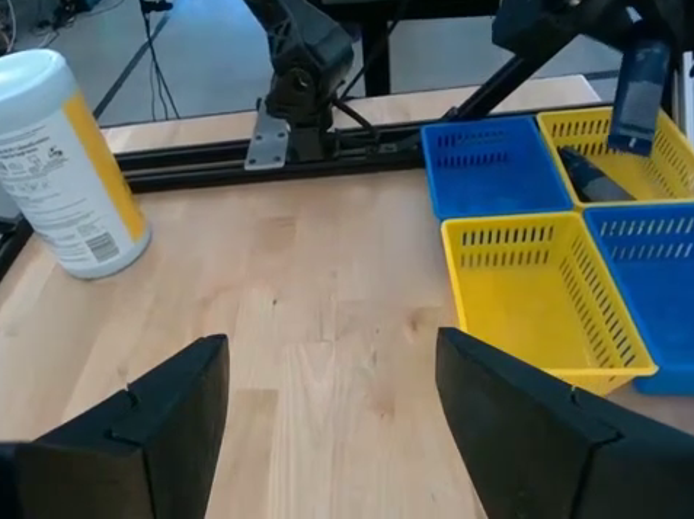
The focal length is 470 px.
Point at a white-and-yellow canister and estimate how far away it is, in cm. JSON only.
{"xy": [15, 102], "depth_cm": 37.6}
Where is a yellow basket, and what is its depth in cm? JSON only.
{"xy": [539, 301], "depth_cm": 39.7}
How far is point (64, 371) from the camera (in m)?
0.437
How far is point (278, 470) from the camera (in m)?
0.341
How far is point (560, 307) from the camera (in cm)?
38.9
